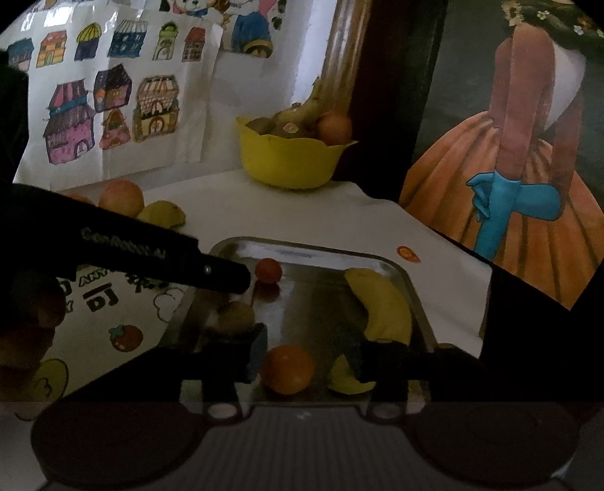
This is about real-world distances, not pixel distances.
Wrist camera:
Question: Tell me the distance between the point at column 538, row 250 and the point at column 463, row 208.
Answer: 237 mm

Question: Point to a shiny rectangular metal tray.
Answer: column 381, row 260

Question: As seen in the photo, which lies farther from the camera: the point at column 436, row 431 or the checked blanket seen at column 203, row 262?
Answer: The camera can't see the checked blanket from here.

